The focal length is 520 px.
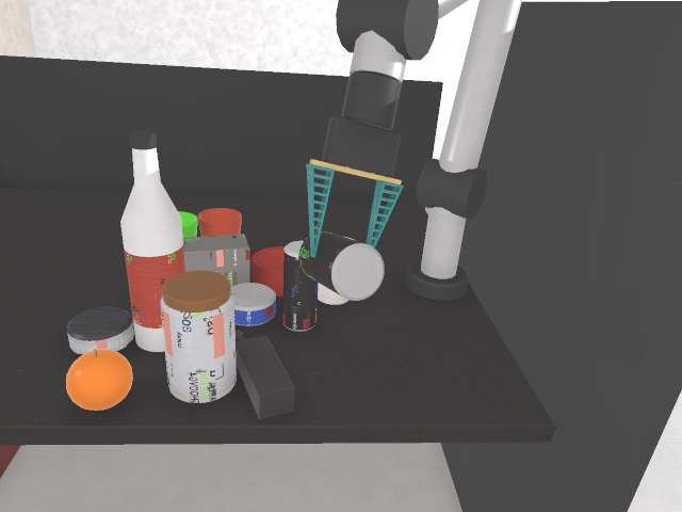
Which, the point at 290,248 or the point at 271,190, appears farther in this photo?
the point at 271,190

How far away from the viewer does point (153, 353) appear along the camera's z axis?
2.391ft

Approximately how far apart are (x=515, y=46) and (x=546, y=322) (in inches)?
22.99

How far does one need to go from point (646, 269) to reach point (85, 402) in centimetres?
70.6

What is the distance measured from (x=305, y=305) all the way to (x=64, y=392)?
334 mm

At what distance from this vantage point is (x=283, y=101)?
1.23 meters

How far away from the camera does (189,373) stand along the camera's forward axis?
0.62 meters

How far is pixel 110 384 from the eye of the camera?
1.957 ft

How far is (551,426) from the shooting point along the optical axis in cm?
65.2

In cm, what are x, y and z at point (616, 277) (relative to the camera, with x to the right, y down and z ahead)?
(38.7, 3.1, 72.7)

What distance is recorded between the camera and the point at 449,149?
841mm

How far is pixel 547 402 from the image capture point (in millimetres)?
912

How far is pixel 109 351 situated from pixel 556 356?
27.59 inches

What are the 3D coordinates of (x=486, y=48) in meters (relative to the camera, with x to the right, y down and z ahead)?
(0.223, -0.318, 0.793)

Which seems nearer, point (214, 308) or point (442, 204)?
point (214, 308)

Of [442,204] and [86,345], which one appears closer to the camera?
[86,345]

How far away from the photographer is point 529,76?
3.345ft

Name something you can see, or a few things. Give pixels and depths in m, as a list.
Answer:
- can (297, 292): 0.766 m
- bottle (149, 241): 0.659 m
